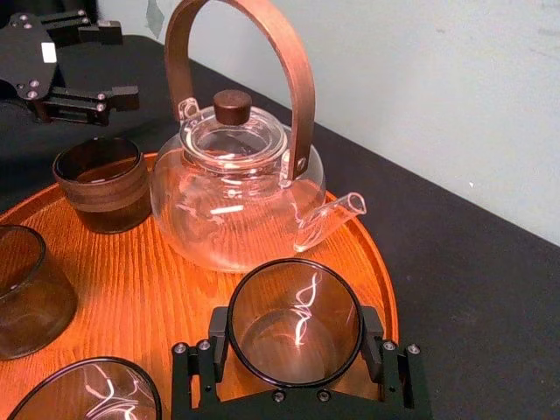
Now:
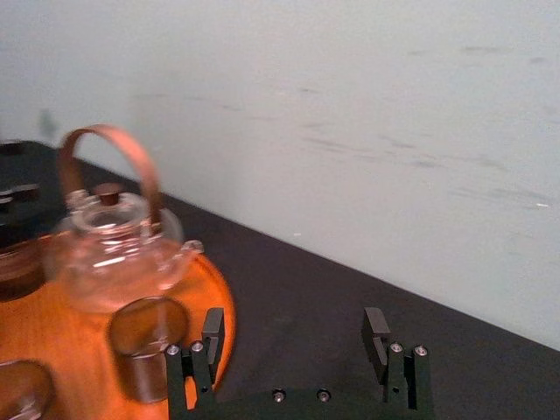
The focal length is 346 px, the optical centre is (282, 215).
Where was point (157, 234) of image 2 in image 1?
[298, 176]
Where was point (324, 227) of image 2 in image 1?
[527, 182]
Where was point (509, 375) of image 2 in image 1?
out of view
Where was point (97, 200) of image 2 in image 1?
[213, 115]
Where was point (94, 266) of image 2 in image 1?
[210, 208]
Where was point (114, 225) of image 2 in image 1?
[236, 156]
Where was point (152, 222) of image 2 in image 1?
[297, 158]
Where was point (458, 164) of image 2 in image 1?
out of view
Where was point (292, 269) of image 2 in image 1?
[468, 238]
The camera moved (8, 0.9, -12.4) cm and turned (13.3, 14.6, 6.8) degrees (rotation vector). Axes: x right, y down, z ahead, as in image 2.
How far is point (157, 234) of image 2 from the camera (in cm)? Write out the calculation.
Match in image 1: (298, 176)
Lens distortion: small
Without the rotation = (298, 176) rotated by (-13.3, -14.6, -6.8) degrees = (209, 261)
Shift in x = 209 − 157 = 52 px
Pixels from centre = 209 − 282 = -73 px
Depth = (focal length × move right − pixels from centre × move ahead) / shift = (346 × 8 − (-73) × (-12.4)) / 52 = (2768 − 905.2) / 52 = 1862.8 / 52 = 35.8 cm
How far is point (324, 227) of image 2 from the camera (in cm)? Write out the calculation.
Match in image 1: (527, 182)
Lens distortion: small
Without the rotation = (527, 182) rotated by (-13.3, -14.6, -6.8) degrees = (412, 242)
Shift in x = 412 − 324 = 88 px
Pixels from centre = 412 − 282 = 130 px
Depth = (focal length × move right − pixels from centre × move ahead) / shift = (346 × 8 − 130 × (-12.4)) / 88 = (2768 − (-1612)) / 88 = 4380 / 88 = 49.8 cm
